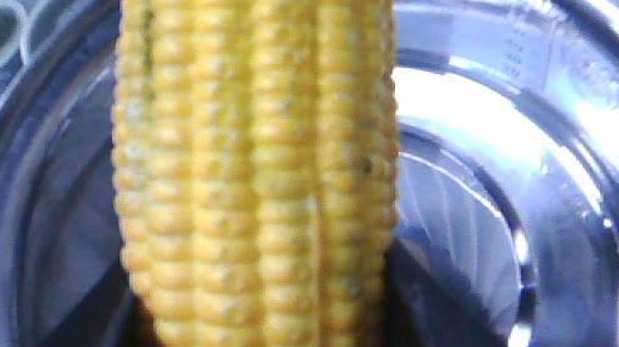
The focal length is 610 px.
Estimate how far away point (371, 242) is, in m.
0.091
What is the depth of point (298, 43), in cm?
8.8
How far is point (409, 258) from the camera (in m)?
0.095
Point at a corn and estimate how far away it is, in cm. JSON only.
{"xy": [257, 140], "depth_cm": 8.7}
